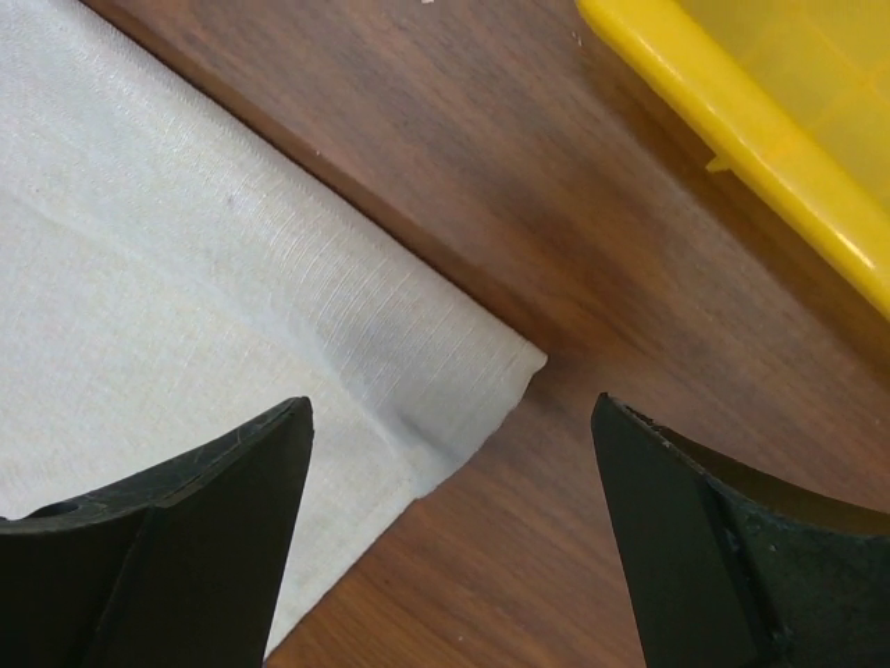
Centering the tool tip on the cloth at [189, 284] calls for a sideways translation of 0.11 metres left.
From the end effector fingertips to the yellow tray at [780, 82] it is 0.13 metres.
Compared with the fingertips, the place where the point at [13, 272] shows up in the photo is higher.
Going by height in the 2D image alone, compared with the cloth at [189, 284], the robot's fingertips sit lower.
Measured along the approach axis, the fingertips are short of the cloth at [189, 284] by 0.08 metres.
